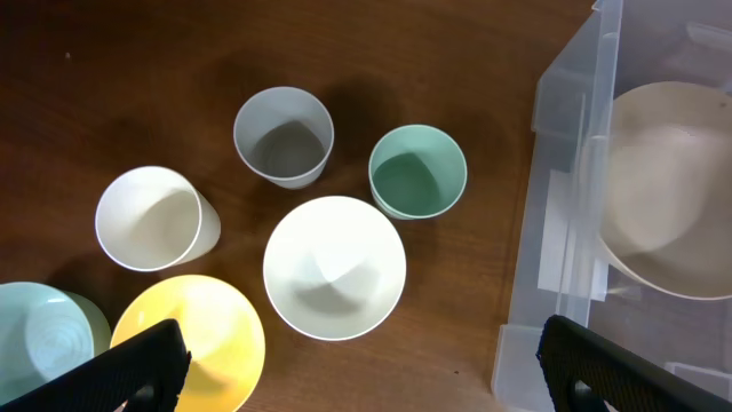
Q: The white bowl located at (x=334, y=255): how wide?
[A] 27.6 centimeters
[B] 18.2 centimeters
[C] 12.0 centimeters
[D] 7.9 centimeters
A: C
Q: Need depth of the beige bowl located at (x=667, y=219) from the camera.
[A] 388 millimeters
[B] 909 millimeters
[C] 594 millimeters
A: A
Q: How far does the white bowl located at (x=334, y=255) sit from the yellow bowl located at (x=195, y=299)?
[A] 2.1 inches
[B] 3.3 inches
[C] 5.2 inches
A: C
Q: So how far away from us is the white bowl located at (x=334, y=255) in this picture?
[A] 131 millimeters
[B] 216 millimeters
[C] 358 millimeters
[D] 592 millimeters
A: C
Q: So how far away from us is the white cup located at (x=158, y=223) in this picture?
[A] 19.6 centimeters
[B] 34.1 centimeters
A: B
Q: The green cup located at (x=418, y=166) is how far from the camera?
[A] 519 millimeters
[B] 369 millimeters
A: B
